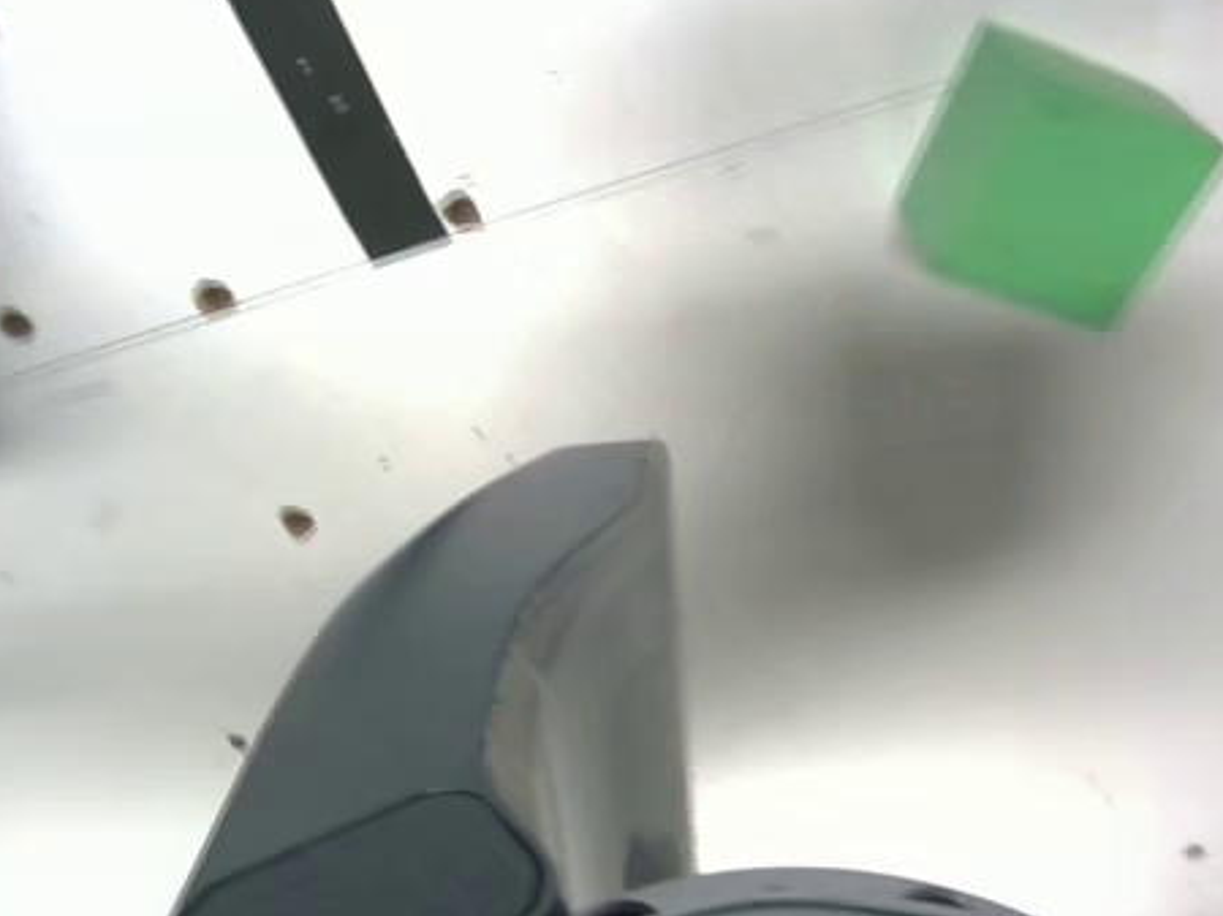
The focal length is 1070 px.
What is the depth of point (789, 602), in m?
0.308
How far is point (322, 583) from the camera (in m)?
0.306
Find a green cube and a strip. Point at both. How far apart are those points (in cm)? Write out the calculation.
Green cube: pixel (1058, 175), depth ≈ 18.9 cm
Strip: pixel (313, 77), depth ≈ 21.8 cm
Gap in the image plane ≈ 14.6 cm
Depth gap = 21.8 − 18.9 = 2.9 cm
Distance = √(gap in the image plane² + depth gap²) = √(14.6² + 2.9²) = 14.9 cm
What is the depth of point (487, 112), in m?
0.223
